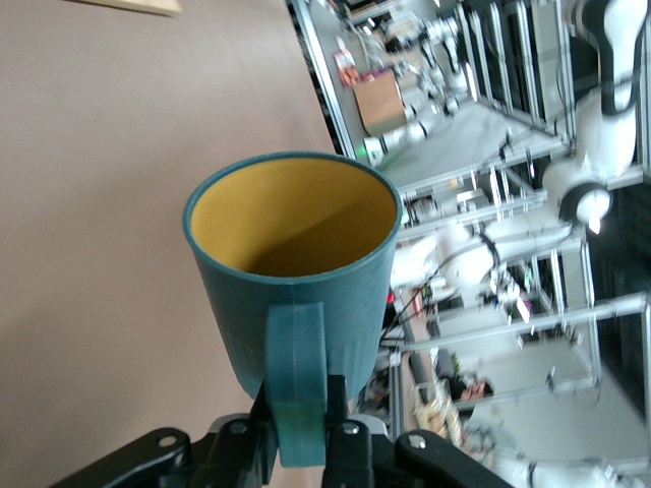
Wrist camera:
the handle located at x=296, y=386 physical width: 2 cm
